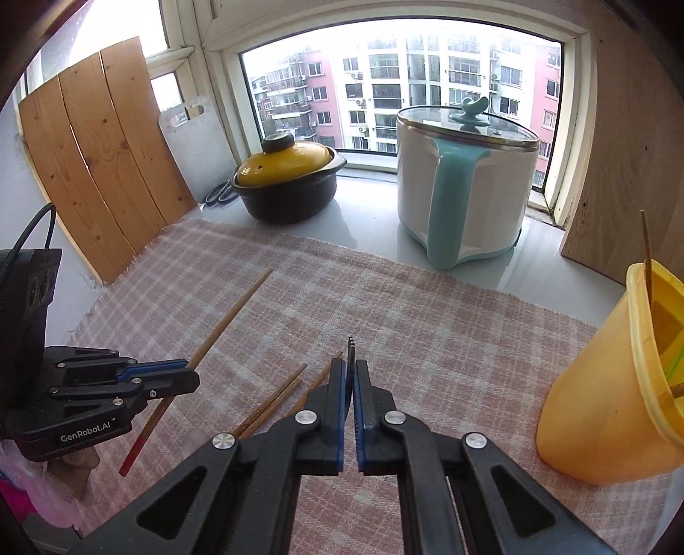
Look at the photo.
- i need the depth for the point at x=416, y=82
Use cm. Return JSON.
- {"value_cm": 32.9}
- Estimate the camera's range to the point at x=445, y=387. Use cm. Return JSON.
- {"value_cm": 19.8}
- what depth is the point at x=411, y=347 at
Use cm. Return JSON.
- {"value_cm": 22.6}
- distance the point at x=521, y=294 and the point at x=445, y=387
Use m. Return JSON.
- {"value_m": 0.147}
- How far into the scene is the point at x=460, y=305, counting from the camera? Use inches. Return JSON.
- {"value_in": 9.7}
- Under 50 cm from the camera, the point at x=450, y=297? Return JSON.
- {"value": true}
